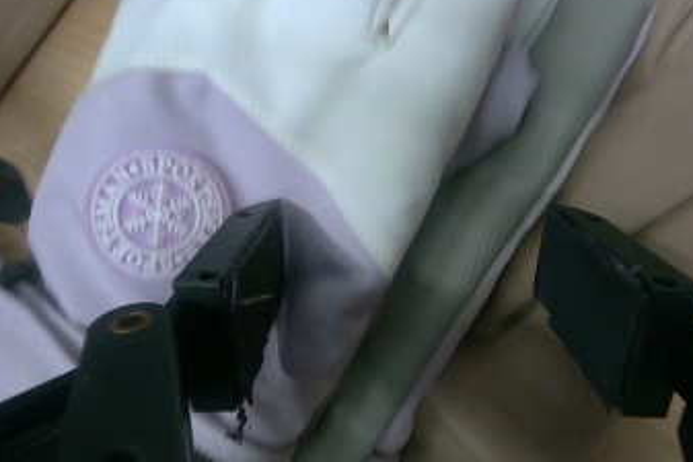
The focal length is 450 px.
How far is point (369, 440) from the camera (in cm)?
11.3
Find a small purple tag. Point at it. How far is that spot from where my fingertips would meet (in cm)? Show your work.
Where the fingertips would meet: pixel (402, 241), depth ≈ 11.2 cm
Small purple tag: pixel (161, 208), depth ≈ 10.3 cm
Forward = object depth - fingertip depth = 10.3 - 11.2 = -0.9 cm
Right of the fingertips ≈ -5.6 cm
Down from the fingertips ≈ -0.8 cm
Total distance = √(forward² + right² + down²) = √((-0.9)² + (-5.6)² + (-0.8)²) = 5.7 cm
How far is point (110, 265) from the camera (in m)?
0.103
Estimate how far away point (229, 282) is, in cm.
6.9
